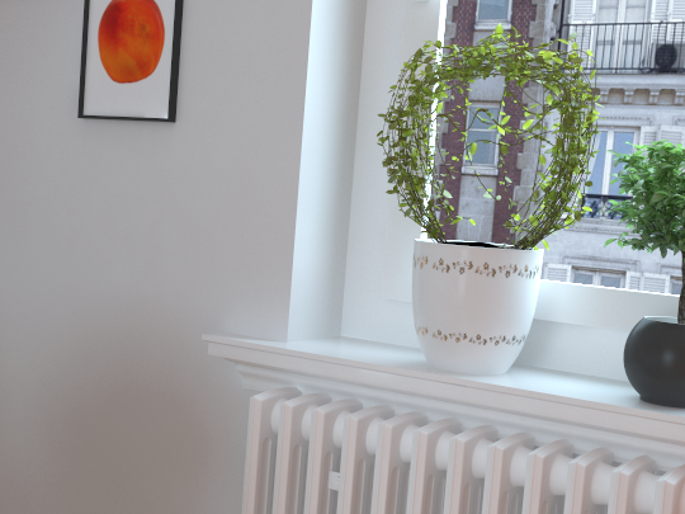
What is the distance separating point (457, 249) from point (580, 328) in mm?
301

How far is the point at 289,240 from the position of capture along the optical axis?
2027mm

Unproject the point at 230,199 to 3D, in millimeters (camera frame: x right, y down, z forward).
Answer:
(-209, -106, 2098)

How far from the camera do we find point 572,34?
1.80 metres

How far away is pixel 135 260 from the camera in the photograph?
2.22m

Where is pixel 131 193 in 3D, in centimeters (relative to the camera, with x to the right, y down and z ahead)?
(-42, -13, 223)

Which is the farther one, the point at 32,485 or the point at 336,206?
the point at 32,485

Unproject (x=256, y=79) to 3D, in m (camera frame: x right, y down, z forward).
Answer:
(-0.16, -0.32, 2.06)

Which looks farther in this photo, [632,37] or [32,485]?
[32,485]

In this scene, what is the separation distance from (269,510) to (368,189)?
24.8 inches

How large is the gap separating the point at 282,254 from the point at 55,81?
67 cm

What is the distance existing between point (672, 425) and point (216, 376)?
877 millimetres

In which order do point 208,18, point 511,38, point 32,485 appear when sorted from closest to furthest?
1. point 511,38
2. point 208,18
3. point 32,485

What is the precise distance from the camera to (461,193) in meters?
2.03

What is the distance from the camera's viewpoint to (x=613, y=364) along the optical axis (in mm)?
1900

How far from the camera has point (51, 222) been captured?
235 cm

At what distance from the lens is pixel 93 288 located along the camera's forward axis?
2285 mm

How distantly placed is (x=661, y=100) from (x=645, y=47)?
0.30ft

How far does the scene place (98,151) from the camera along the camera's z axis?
2.27 m

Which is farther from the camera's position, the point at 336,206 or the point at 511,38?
the point at 336,206

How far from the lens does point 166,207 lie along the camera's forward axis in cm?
218

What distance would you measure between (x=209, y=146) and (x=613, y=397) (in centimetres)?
89

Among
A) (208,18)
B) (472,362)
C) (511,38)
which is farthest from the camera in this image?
(208,18)
